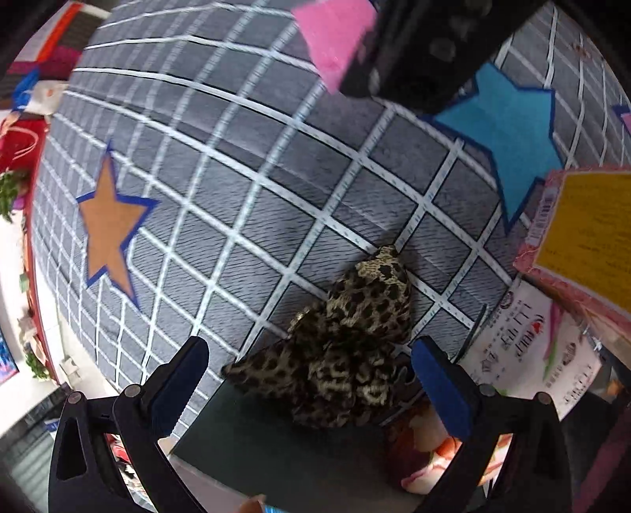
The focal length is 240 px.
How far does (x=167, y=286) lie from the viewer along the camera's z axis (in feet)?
0.482

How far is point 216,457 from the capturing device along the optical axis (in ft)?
0.299

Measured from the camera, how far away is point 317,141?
10.8 cm

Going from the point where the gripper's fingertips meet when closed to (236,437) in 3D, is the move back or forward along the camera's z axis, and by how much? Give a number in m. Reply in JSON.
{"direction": "back", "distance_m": 0.021}

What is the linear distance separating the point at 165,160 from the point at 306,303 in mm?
126

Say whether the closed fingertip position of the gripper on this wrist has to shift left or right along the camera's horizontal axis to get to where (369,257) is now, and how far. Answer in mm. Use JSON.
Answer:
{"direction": "right", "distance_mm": 30}

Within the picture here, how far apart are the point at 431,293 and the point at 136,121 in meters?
0.229

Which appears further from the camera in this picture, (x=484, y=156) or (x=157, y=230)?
(x=157, y=230)

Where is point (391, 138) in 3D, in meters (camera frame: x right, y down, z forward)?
(0.040, -0.063, 0.100)

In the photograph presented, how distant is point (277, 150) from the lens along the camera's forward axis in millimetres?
112

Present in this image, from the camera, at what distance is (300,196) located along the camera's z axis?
0.116 metres

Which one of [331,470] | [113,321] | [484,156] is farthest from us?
[113,321]

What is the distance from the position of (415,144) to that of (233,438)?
18.2cm

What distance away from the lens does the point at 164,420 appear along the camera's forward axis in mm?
60

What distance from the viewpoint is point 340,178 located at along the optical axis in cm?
11.0

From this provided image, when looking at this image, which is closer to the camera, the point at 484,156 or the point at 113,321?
the point at 484,156

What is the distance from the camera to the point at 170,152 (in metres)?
0.122

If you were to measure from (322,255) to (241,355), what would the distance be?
0.281 ft

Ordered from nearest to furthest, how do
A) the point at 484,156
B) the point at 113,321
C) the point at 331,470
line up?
the point at 484,156 < the point at 331,470 < the point at 113,321

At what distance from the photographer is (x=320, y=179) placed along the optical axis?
11.2cm

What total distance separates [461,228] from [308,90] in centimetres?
10.5

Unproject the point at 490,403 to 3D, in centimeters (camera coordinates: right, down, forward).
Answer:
(5.9, 4.4, 5.4)

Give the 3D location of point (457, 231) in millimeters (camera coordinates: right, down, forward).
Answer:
(74, -19, 105)

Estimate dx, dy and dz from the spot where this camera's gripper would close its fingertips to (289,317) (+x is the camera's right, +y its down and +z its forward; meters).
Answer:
(-0.011, -0.008, 0.003)

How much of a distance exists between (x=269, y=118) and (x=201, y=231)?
0.244 ft

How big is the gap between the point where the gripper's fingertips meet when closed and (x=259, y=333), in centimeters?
3.2

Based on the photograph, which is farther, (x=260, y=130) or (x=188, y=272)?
(x=188, y=272)
